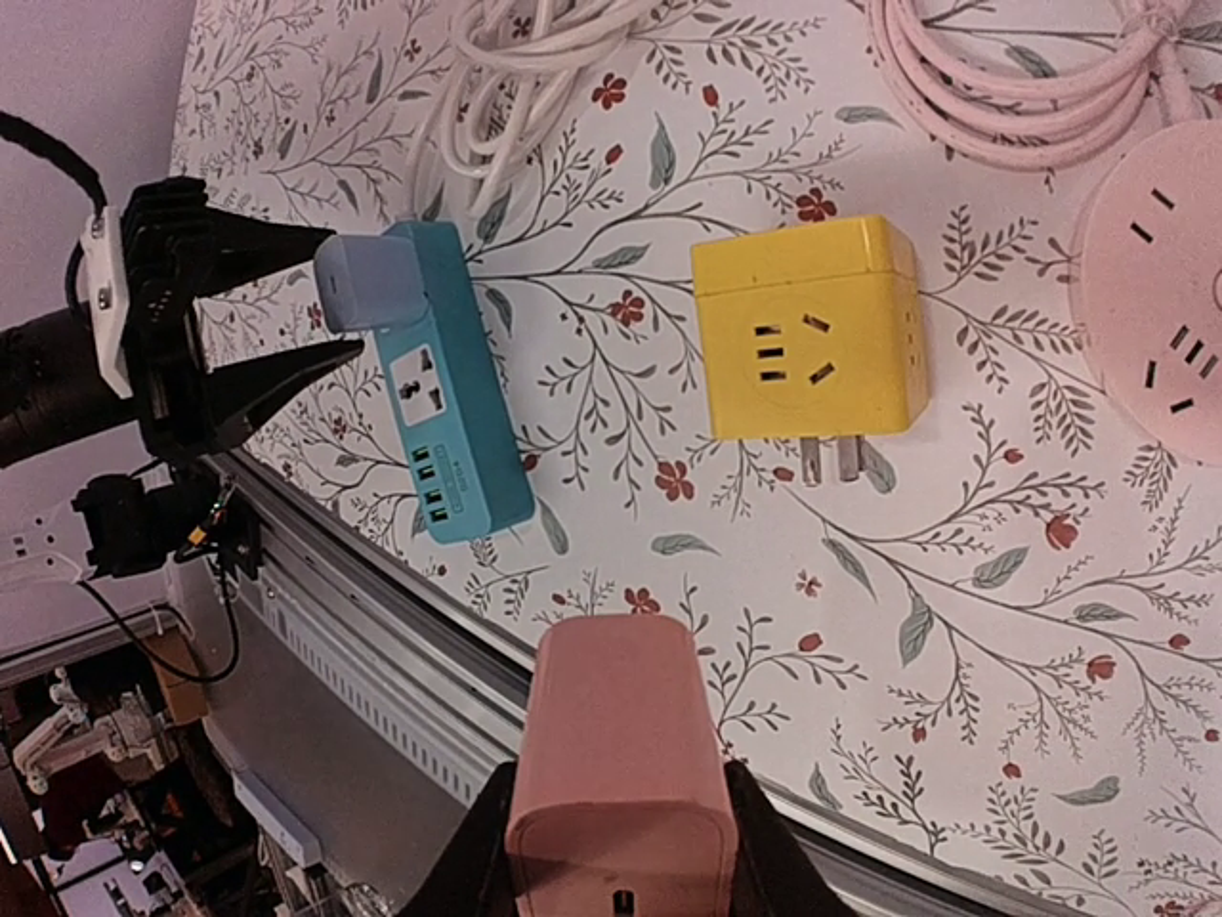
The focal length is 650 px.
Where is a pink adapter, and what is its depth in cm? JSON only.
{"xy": [621, 820], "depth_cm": 6.5}
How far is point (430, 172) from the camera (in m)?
0.32
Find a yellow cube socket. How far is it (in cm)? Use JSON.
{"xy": [812, 325], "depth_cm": 16.8}
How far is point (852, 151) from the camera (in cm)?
20.3
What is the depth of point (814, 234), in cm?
16.2
